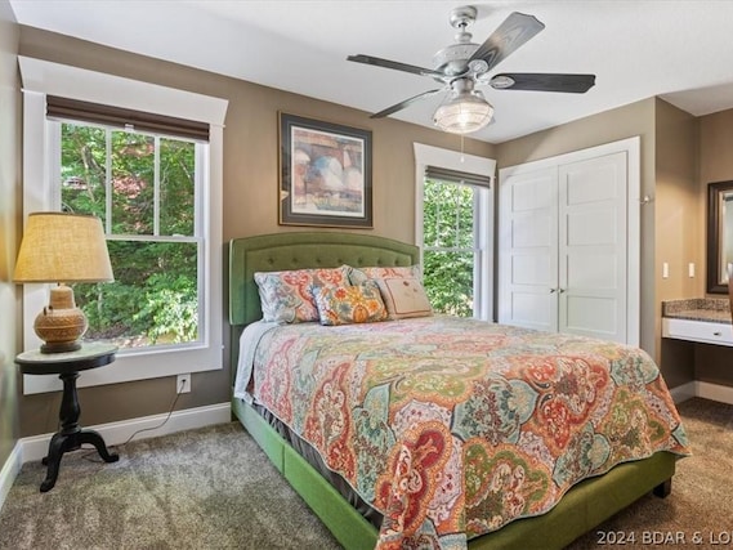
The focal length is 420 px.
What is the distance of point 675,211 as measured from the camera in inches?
136

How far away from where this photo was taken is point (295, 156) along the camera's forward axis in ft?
11.2

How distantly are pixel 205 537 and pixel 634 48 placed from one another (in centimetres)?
358

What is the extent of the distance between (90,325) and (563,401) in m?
2.82

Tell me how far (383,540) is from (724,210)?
4100mm

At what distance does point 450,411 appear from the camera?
4.19ft

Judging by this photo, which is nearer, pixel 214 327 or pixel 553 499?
pixel 553 499

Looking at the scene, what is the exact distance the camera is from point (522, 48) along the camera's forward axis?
2.61m

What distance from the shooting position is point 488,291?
4.66 metres

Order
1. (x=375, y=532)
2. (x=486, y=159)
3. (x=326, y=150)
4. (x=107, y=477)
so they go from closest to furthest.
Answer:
(x=375, y=532) → (x=107, y=477) → (x=326, y=150) → (x=486, y=159)

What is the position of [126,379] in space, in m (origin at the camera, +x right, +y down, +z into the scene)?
(-1.56, 0.68, 2.77)

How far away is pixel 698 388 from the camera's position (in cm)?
361

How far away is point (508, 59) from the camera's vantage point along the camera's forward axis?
2.77m

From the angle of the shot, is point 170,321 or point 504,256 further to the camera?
point 504,256

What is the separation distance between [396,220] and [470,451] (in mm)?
2910

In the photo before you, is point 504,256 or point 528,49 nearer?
point 528,49

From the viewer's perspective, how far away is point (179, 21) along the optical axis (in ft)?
8.05

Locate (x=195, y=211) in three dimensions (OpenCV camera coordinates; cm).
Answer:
(-124, -46, 307)

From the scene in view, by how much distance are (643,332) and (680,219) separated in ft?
3.50

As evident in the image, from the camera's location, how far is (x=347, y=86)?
10.7 feet

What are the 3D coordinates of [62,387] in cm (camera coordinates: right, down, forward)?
(-184, 68, 260)

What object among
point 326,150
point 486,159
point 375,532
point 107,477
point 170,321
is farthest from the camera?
point 486,159

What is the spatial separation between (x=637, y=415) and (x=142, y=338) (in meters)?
2.96
